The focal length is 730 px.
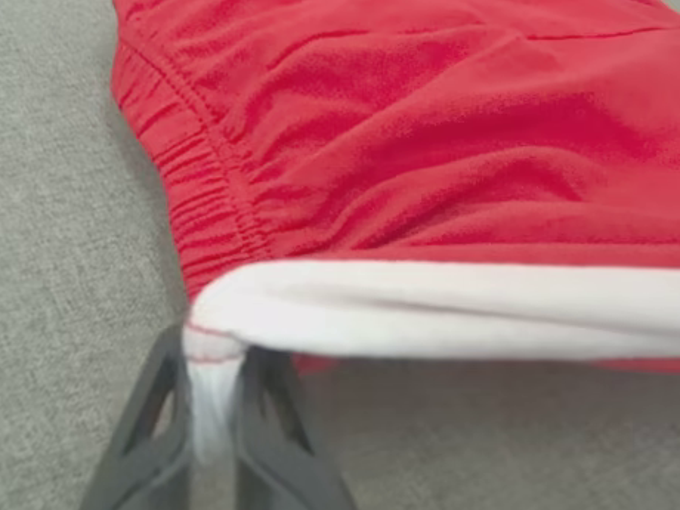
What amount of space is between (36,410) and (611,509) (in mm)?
102

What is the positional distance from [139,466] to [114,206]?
95 millimetres

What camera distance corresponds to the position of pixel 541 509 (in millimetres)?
130

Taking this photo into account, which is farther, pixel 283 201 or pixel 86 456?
pixel 283 201

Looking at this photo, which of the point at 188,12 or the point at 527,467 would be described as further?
the point at 188,12

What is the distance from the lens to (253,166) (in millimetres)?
154

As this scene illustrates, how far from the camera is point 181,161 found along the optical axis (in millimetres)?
156

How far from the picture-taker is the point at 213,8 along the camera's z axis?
0.182 metres

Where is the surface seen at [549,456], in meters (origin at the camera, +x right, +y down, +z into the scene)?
(0.037, 0.037, 0.138)

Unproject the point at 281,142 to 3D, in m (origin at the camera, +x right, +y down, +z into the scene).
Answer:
(-0.013, -0.024, 0.156)

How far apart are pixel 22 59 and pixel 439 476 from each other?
15.8cm

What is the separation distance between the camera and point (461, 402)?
0.462 feet

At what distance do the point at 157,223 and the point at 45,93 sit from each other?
6.0 cm

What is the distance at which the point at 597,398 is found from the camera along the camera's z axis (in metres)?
0.150

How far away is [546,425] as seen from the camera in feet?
0.468

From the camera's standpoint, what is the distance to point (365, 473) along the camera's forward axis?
125 mm

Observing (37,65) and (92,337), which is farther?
(37,65)
